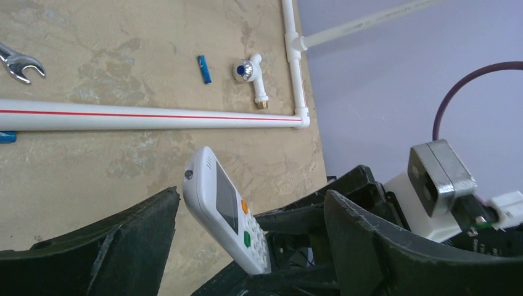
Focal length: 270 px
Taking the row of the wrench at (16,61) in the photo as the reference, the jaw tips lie below it.
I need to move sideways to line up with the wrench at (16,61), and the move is 20.5 cm to the left.
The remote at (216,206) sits 2.2 cm from the gripper's fingertips.
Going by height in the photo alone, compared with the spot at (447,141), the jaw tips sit lower.
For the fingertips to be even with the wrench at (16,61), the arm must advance 12.7 cm.
